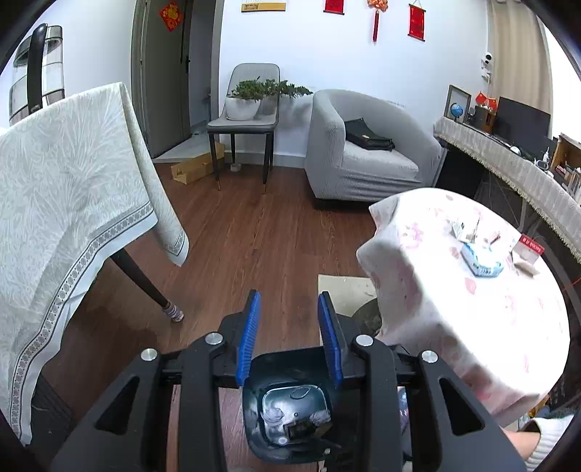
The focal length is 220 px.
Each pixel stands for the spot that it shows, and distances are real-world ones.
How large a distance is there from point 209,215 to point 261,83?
84.5 centimetres

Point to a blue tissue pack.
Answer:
(481,263)

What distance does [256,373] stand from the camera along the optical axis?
41.6cm

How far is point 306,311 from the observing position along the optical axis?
0.767m

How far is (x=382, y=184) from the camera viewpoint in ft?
3.576

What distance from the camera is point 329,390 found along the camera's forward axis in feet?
1.725

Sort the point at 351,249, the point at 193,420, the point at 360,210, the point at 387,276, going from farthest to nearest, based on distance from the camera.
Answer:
the point at 360,210, the point at 351,249, the point at 387,276, the point at 193,420

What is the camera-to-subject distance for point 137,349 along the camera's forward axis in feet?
1.861

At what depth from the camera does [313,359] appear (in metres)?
0.433

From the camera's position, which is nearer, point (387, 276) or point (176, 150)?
point (387, 276)

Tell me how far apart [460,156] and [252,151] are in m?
1.640

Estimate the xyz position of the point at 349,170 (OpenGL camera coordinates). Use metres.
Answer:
(0.303, 0.347, -1.037)

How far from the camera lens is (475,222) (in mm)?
342

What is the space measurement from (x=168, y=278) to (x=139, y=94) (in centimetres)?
180.3

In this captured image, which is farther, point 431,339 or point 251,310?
point 431,339

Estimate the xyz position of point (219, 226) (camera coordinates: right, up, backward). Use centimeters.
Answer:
(-35.2, 7.2, -109.5)

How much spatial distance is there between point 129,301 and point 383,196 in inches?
52.48

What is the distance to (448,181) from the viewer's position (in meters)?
1.344
